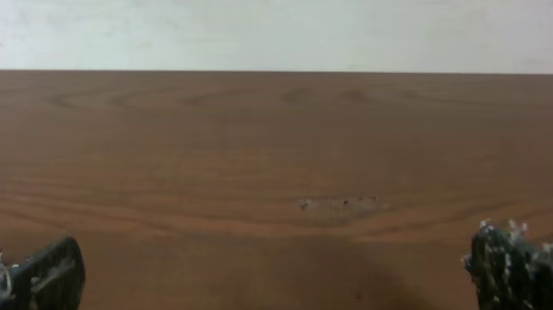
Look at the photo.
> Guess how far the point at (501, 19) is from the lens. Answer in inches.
20.9 inches
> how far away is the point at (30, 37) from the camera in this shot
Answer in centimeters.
57.5 centimeters
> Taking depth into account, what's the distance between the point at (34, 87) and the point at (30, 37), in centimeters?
8.7 centimeters
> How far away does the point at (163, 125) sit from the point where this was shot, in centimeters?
46.7 centimeters
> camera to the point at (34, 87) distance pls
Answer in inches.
21.9 inches
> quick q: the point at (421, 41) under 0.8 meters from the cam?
Yes
